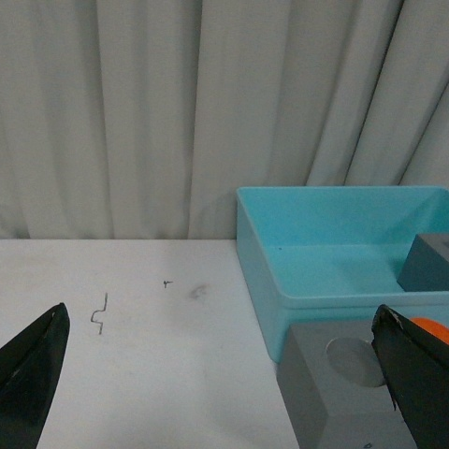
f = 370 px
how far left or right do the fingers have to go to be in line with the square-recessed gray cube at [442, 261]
29.6 cm to the right.

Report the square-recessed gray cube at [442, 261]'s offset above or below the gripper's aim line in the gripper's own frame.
17.6 cm down.

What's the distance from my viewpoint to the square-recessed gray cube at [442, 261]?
42.7 cm.

